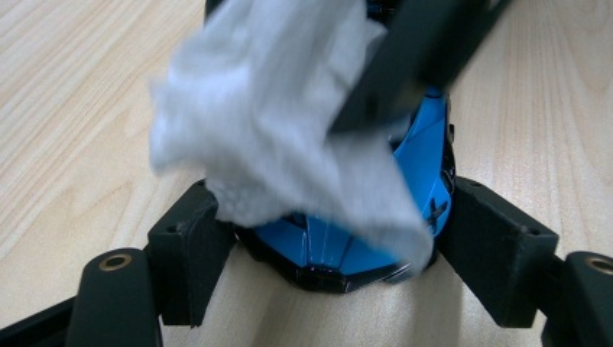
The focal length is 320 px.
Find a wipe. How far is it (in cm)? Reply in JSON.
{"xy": [265, 70], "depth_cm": 6.5}
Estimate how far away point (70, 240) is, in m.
0.112
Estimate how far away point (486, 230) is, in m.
0.070
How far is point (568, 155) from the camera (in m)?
0.116
